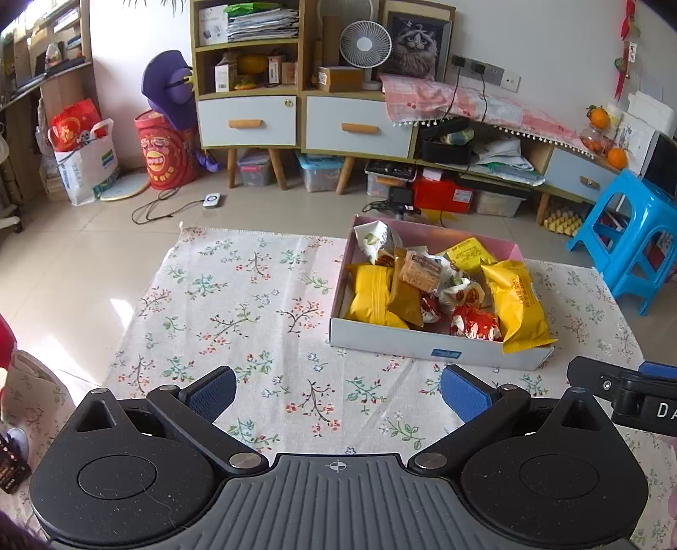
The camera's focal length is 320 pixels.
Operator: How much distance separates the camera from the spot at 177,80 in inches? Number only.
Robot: 33.0
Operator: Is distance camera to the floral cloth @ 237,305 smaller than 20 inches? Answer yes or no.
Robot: yes
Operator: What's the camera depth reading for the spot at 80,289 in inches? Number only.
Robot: 31.2
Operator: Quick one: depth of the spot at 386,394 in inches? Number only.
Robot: 11.7
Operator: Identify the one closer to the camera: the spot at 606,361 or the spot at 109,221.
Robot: spot at 606,361
